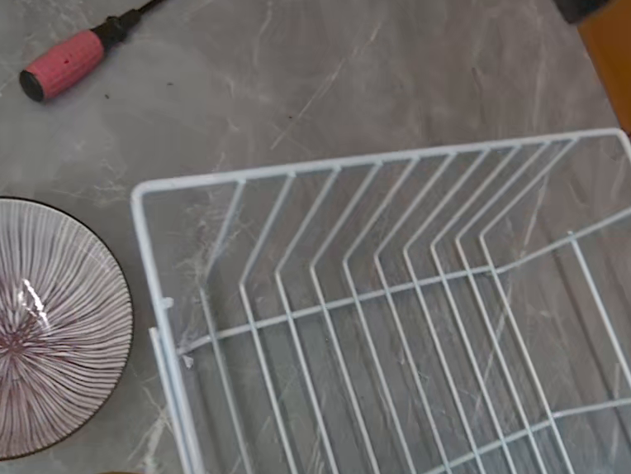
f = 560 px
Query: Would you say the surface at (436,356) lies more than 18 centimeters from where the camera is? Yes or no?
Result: yes
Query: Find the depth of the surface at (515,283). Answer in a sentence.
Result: Seen from the camera, the surface at (515,283) lies at a depth of 46.8 centimeters.
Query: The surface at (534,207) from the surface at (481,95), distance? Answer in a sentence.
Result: In the real scene, the surface at (534,207) and the surface at (481,95) are separated by 10.6 centimeters, point to point.
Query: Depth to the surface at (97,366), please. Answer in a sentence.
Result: The surface at (97,366) lies at roughly 28.4 centimeters from the camera.
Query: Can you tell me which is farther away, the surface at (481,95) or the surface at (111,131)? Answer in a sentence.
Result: Of the pair the surface at (481,95) and the surface at (111,131), the one farther out is the surface at (481,95).
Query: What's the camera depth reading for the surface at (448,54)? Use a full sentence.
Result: The distance from the camera to the surface at (448,54) comes out to 53.3 centimeters.
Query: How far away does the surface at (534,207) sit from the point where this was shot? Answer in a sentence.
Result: The camera sees the surface at (534,207) at a depth of 51.2 centimeters.
